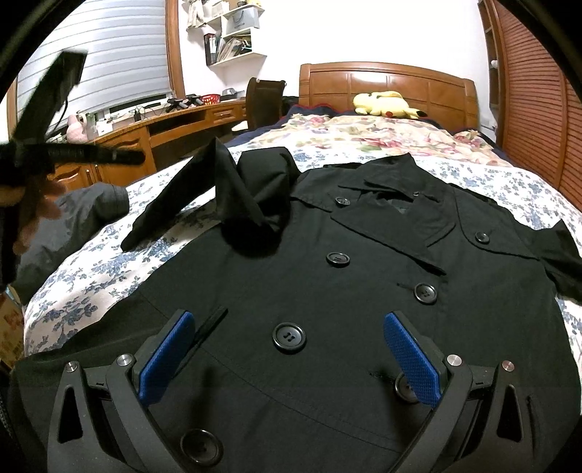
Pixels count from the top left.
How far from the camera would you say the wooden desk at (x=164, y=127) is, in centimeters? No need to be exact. The depth is 112 centimeters.
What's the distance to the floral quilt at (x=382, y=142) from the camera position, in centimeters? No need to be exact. Roughly 74 centimeters.
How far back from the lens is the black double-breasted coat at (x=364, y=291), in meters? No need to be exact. I'd say 0.19 meters.
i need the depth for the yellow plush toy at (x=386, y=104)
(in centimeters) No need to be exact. 118 centimeters, roughly.
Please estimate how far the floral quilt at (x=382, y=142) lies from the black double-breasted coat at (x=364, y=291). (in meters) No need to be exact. Close to 0.76 meters.
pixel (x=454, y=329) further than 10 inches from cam no
